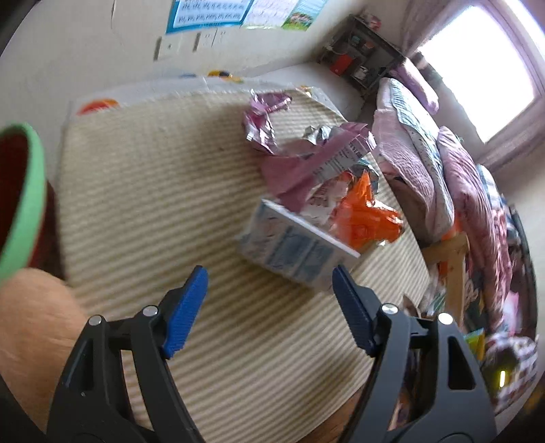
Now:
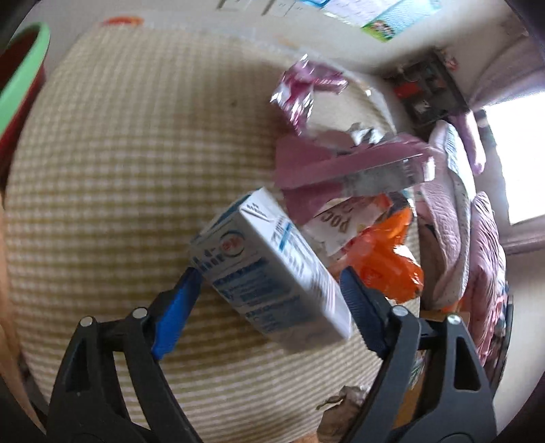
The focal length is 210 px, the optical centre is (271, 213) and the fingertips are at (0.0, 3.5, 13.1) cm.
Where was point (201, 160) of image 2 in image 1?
[219, 196]
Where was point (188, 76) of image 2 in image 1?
[179, 140]
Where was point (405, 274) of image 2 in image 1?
[383, 219]
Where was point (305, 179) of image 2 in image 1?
[289, 183]
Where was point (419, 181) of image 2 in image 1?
[364, 152]
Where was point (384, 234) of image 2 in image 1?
[355, 197]
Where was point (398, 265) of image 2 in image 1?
[375, 214]
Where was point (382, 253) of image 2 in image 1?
[360, 211]
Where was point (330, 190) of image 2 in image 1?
[307, 183]
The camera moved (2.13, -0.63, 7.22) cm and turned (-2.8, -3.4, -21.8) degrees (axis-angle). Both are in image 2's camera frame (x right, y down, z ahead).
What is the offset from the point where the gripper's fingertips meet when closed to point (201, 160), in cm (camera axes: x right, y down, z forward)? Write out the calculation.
In image 1: (219, 196)
Lens distortion: small
Corrected for the turn = (219, 196) rotated by (2.8, 3.4, 21.8) degrees = (243, 170)
Parallax in x = 243 − 201 = 42 px
Pixels from centre = 243 − 271 = -28 px
Depth = (focal length × move right − pixels from centre × move ahead) / parallax = (210 × 2.13 − (-28) × 7.22) / 42 = (447.3 − (-202.16)) / 42 = 649.46 / 42 = 15.5 cm
Right of the camera ≈ -5.4 cm
Down from the camera ≈ -4.2 cm
Offset = (right, down, depth) − fingertips = (-5.4, -4.2, 15.5) − (0.0, 3.5, 13.1) = (-5.4, -7.7, 2.4) cm
If I closed now, would that point be between the fingertips? no
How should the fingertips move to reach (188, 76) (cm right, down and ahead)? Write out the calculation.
In image 1: (179, 140)
Lens distortion: too large to triangulate
Estimated depth ≈ 15.0 cm
Right of the camera ≈ -7.5 cm
Down from the camera ≈ -12.4 cm
Offset = (right, down, depth) − fingertips = (-7.5, -12.4, 15.0) − (0.0, 3.5, 13.1) = (-7.5, -15.9, 1.9) cm
If I closed now, would that point be between the fingertips? no
